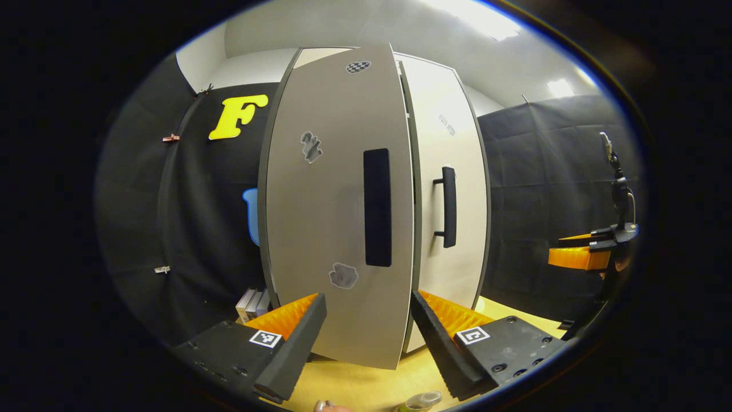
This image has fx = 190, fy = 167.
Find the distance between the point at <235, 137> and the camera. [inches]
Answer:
26.5
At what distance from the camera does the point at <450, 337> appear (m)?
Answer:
0.066
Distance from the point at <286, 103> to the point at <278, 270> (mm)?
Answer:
403
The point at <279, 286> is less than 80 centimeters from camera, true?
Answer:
Yes.
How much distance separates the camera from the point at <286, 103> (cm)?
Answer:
31.4
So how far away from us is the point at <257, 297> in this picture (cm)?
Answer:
46.6
